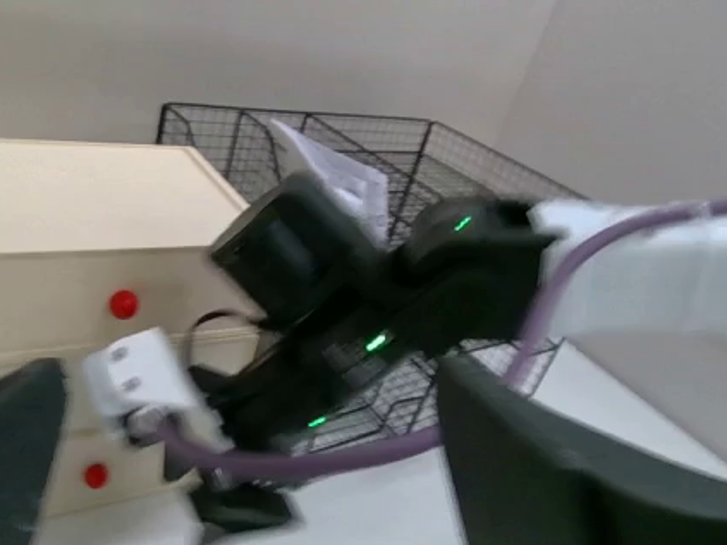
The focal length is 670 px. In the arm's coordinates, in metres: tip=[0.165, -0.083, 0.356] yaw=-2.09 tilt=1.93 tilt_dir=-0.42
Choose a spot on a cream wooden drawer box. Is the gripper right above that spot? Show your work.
Cream wooden drawer box: pixel (35, 229)
Spot straight below the gripper: below the image
Error right in the image: about -0.116 m
Error up in the image: about 0.255 m
Image right, in the arm's axes = (cos(yaw), sin(yaw)) = (cos(-2.09), sin(-2.09)) = (-0.496, -0.868)
Image up, in the arm's axes = (-sin(yaw), cos(yaw)) = (0.868, -0.496)
Move = error right * image right + error up * image up = -0.116 * (-0.496, -0.868) + 0.255 * (0.868, -0.496) = (0.279, -0.026) m
Target = tip + move = (0.165, -0.083) + (0.279, -0.026) = (0.444, -0.109) m
Length of the move = sqrt(0.279^2 + (-0.026)^2) = 0.280 m
Lined up (within 0.02 m)? 0.280 >= 0.02, so no
